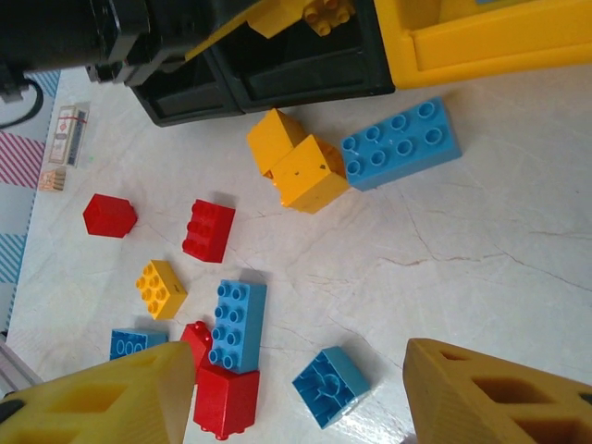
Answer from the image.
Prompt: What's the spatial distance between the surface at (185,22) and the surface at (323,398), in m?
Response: About 0.209 m.

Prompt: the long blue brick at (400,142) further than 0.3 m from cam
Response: no

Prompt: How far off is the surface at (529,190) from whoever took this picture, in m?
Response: The surface at (529,190) sits about 0.181 m away.

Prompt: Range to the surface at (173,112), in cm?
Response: Roughly 33.1 cm from the viewpoint.

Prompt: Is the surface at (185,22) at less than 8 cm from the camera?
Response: no

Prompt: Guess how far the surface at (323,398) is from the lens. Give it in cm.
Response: 21.9 cm or so.

